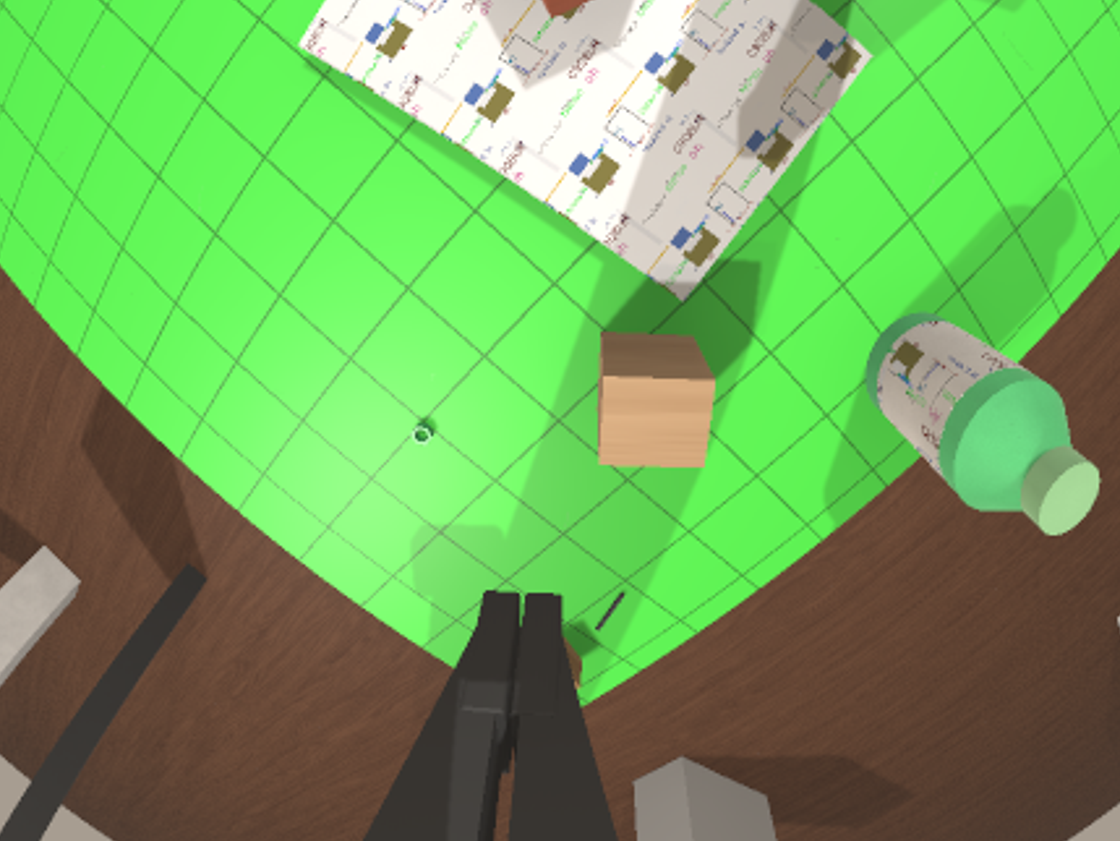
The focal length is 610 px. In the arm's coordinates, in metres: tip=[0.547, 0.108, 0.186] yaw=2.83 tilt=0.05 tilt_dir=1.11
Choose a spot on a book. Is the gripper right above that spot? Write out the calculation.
Book: at (596, 82)
Spot straight below the gripper: (557, 362)
Error right in the image ≈ 0.013 m
Error up in the image ≈ 0.127 m
Image right, in the arm's axes = (cos(yaw), sin(yaw)) = (cos(2.83), sin(2.83)) = (-0.952, 0.307)
Image up, in the arm's axes = (-sin(yaw), cos(yaw)) = (-0.307, -0.952)
Move = error right · image right + error up · image up = 0.013 · (-0.952, 0.307) + 0.127 · (-0.307, -0.952) = (-0.051, -0.117) m
New position = tip + move = (0.547, 0.108) + (-0.051, -0.117) = (0.496, -0.009) m
Length of the move = √((-0.051)² + (-0.117)²) = 0.128 m
Lined up (within 0.02 m)? 0.128 ≥ 0.02, so no
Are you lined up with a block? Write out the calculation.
Block: at (653, 400)
Spot straight below the gripper: (557, 362)
Error right in the image ≈ 0.039 m
Error up in the image ≈ 0.006 m, after correcting for the viewing angle (in raw pixels, the point is below the landing spot)
Image right, in the arm's axes = (cos(yaw), sin(yaw)) = (cos(2.83), sin(2.83)) = (-0.952, 0.307)
Image up, in the arm's axes = (-sin(yaw), cos(yaw)) = (-0.307, -0.952)
Move = error right · image right + error up · image up = 0.039 · (-0.952, 0.307) + 0.006 · (-0.307, -0.952) = (-0.039, 0.006) m
New position = tip + move = (0.547, 0.108) + (-0.039, 0.006) = (0.508, 0.114) m
Length of the move = √((-0.039)² + 0.006²) = 0.039 m
Lined up (within 0.02 m)? 0.039 ≥ 0.02, so no
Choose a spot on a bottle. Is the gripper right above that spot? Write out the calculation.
Bottle: at (980, 421)
Spot straight below the gripper: (557, 362)
Error right in the image ≈ 0.159 m
Error up in the image ≈ 0.019 m, after correcting for the viewing angle (in raw pixels, the point is below the landing spot)
Image right, in the arm's axes = (cos(yaw), sin(yaw)) = (cos(2.83), sin(2.83)) = (-0.952, 0.307)
Image up, in the arm's axes = (-sin(yaw), cos(yaw)) = (-0.307, -0.952)
Move = error right · image right + error up · image up = 0.159 · (-0.952, 0.307) + 0.019 · (-0.307, -0.952) = (-0.157, 0.031) m
New position = tip + move = (0.547, 0.108) + (-0.157, 0.031) = (0.390, 0.139) m
Length of the move = √((-0.157)² + 0.031²) = 0.160 m
Lined up (within 0.02 m)? 0.160 ≥ 0.02, so no
